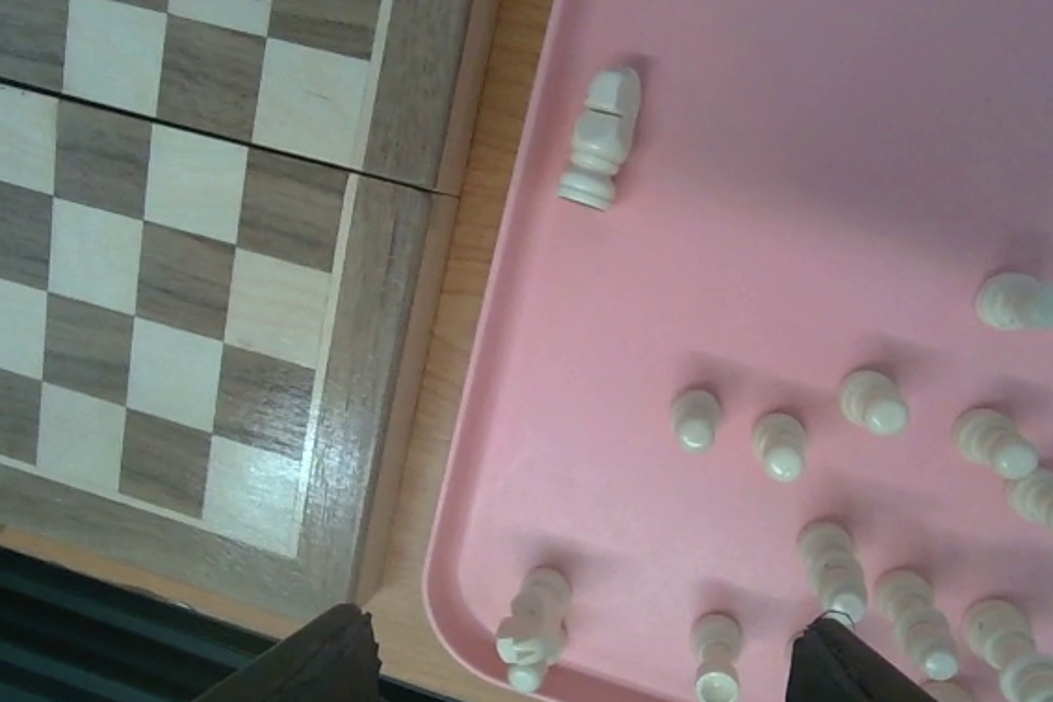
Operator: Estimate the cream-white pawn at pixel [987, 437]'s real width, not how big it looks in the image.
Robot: 14 mm
